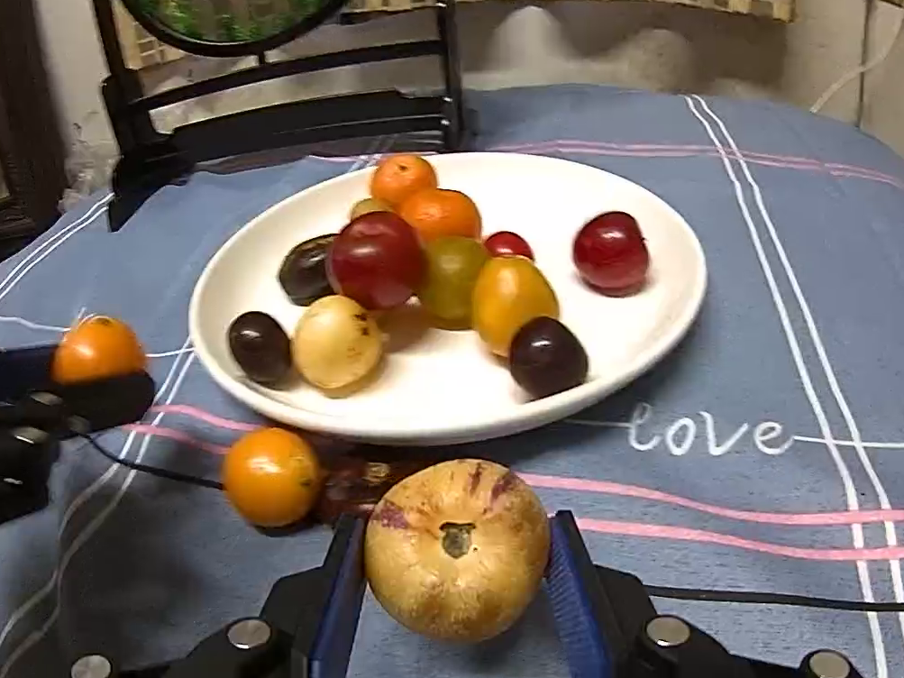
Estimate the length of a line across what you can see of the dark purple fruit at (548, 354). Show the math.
Actual span ~ 2.7 cm
Edge pixels: (511, 373), (578, 340)
Span in pixels = sqrt((578 - 511)**2 + (373 - 340)**2) = 75 px
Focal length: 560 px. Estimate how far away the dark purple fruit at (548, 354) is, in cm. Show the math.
Depth = focal length * actual span / span in pixels = 560 * 2.7 / 75 = 20.2 cm
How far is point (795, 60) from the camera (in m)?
0.773
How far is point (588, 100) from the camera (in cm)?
49.8
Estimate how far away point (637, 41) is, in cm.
85.8
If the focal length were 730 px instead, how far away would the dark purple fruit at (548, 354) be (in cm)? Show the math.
Depth = focal length * actual span / span in pixels = 730 * 2.7 / 75 = 26.3 cm
